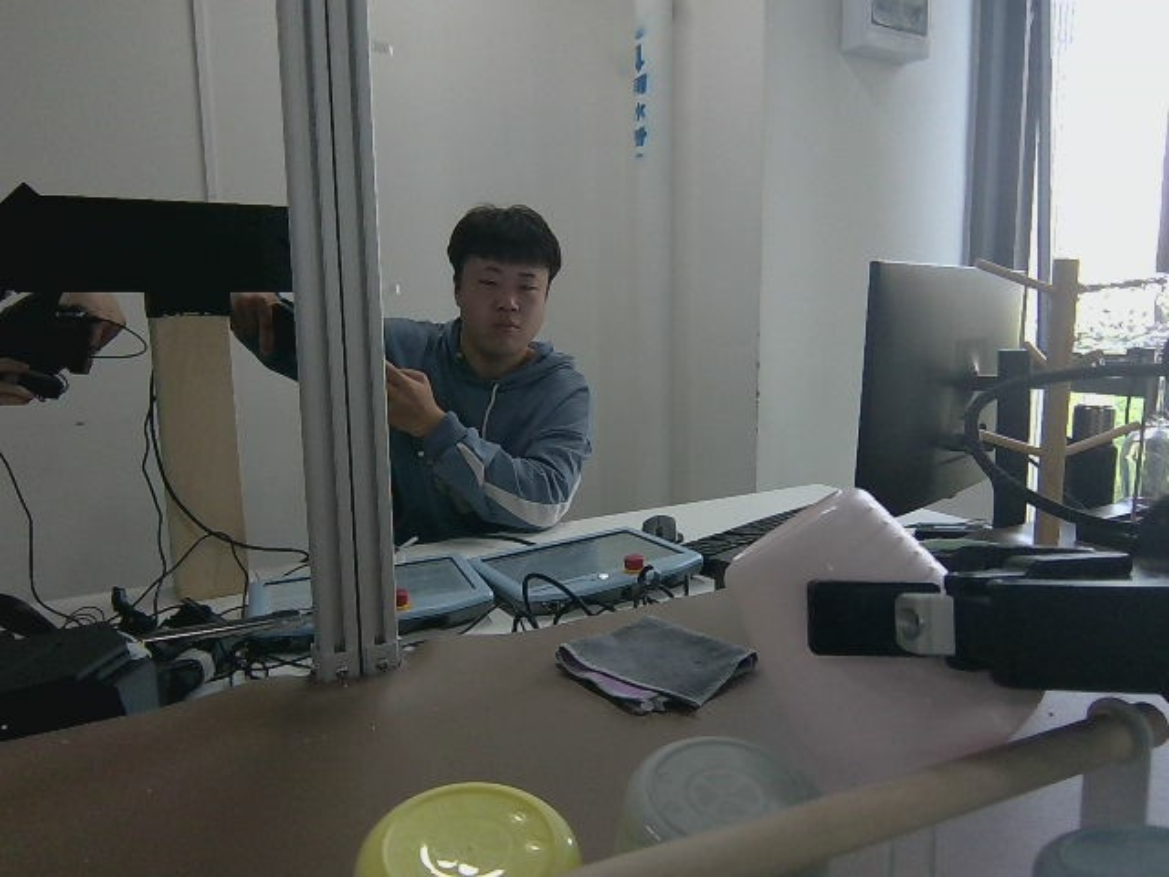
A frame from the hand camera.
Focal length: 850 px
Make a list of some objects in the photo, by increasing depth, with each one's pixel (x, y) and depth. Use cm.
- wooden rod: [791, 841]; 20.2 cm
- gray cloth: [649, 664]; 69.0 cm
- black computer mouse: [17, 616]; 91.7 cm
- black computer monitor: [932, 331]; 108.7 cm
- black computer mouse: [663, 527]; 142.8 cm

